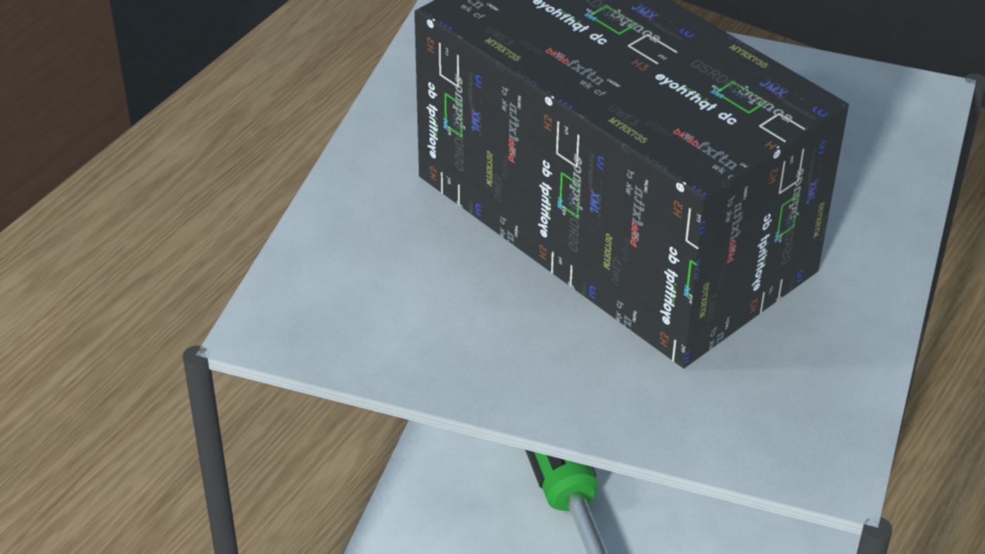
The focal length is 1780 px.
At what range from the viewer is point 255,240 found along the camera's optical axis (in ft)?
3.103

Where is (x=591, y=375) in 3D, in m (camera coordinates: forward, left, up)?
(0.564, -0.031, -0.031)

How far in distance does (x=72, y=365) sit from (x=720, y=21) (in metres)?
0.453

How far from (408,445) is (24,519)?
0.177m

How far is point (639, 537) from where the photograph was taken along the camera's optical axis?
0.798 m

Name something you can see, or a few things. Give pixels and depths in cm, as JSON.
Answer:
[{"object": "box", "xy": [631, 155], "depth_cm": 53.2}]

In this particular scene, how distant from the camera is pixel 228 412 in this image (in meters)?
0.857

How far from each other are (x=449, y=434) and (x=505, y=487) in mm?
41

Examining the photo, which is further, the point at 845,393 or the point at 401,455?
the point at 401,455

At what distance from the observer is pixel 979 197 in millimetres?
976

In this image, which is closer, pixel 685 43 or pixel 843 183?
pixel 685 43

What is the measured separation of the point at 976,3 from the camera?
0.994 meters

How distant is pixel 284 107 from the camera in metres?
1.028

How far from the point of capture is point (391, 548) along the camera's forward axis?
792 millimetres

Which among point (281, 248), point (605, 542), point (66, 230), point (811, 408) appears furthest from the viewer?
point (66, 230)

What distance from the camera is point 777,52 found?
68.8 centimetres

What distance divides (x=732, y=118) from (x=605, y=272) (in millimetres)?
67

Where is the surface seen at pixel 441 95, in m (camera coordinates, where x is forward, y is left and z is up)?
(0.595, 0.017, 0.060)
